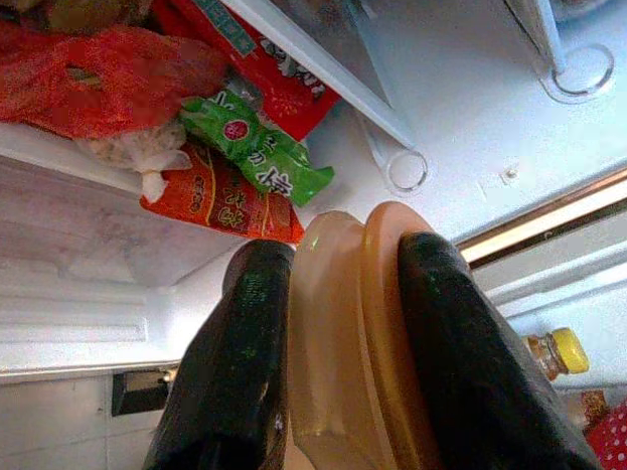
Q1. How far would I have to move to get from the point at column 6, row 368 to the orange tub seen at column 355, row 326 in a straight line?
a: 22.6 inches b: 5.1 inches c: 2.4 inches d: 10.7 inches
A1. a

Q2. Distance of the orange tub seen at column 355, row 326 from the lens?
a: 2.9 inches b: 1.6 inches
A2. a

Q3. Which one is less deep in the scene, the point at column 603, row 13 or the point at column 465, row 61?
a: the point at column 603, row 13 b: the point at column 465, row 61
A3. a

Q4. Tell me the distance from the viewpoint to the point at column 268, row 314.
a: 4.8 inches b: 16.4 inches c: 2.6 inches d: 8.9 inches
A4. c

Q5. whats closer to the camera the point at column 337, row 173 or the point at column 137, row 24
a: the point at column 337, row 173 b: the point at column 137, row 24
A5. b

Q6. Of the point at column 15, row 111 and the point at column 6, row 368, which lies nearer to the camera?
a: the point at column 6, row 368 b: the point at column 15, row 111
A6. b

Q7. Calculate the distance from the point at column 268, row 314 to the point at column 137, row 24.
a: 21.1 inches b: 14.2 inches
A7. b

